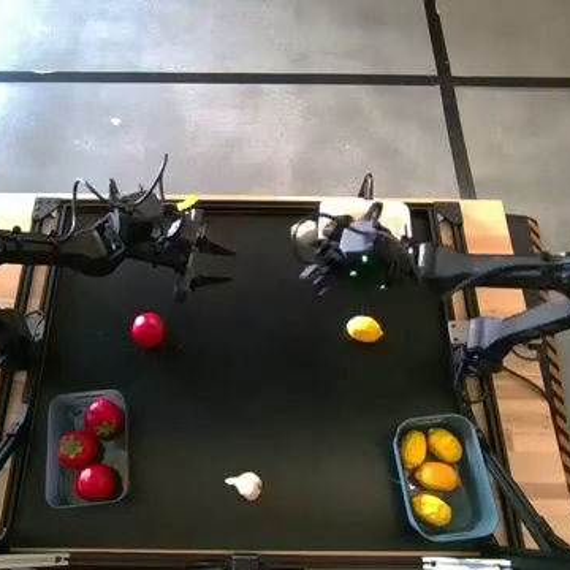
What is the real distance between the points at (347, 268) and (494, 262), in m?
0.23
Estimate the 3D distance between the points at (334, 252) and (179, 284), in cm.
26.3
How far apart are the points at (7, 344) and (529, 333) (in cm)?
89.7
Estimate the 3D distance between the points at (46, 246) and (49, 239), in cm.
1.7
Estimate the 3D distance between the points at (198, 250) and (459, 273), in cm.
45.8
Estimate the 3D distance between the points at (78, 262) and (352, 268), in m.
0.45
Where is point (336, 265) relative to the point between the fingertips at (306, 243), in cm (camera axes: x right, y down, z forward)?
4.1, 4.5, -8.3
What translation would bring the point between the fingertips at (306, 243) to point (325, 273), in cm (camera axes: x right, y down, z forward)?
1.9, 5.9, -9.7
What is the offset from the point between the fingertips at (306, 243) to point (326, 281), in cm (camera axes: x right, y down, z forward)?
2.3, 7.3, -8.7
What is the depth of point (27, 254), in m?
0.75
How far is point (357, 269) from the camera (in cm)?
83.9
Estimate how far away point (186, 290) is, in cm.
85.3
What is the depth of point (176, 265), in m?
0.90
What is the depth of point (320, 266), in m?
0.85
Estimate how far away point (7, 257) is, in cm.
72.2
